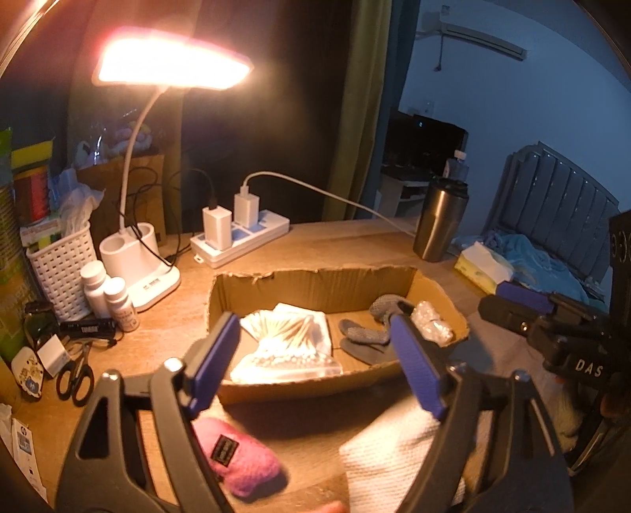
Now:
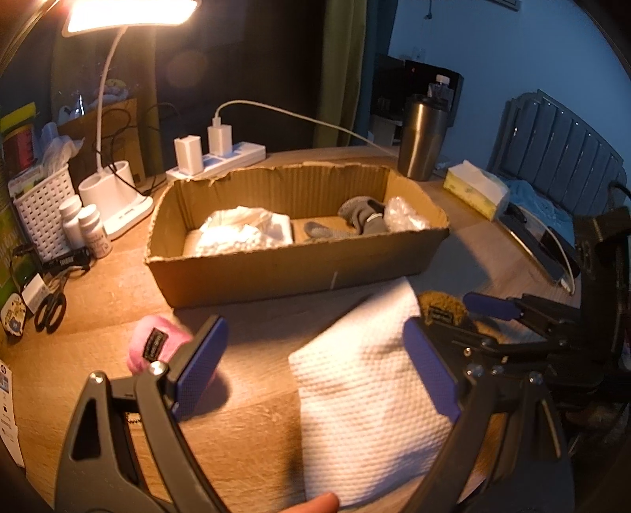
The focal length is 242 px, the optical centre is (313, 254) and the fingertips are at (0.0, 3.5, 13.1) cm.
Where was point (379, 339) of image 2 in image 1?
[412, 435]
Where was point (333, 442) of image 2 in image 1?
[375, 508]
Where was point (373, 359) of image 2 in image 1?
[408, 449]
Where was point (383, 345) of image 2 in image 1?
[415, 438]
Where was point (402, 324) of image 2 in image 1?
[429, 421]
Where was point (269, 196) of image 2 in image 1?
[308, 295]
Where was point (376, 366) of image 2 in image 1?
[409, 454]
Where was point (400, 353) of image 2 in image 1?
[426, 442]
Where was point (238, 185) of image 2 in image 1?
[280, 284]
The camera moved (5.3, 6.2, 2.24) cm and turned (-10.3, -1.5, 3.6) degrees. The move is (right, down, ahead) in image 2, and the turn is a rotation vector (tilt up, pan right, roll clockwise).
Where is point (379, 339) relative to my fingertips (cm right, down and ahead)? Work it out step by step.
In image 1: (412, 435)
Lens distortion: too large to triangulate
Depth ~ 15.1 cm
Right of the camera ~ 4.5 cm
Down from the camera ~ 5.7 cm
From the fingertips = (right, down, depth) - fingertips = (4.5, 5.7, 15.1) - (0.0, 3.5, 13.1) = (4.5, 2.2, 2.0) cm
Between the fingers? no
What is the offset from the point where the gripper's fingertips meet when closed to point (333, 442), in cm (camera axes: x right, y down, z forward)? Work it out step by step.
In image 1: (375, 508)
Lens distortion: too large to triangulate
Depth ~ 11.5 cm
Right of the camera ~ 1.2 cm
Down from the camera ~ 11.5 cm
From the fingertips = (right, down, depth) - fingertips = (1.2, 11.5, 11.5) - (0.0, 3.5, 13.1) = (1.2, 8.0, -1.6) cm
Between the fingers? no
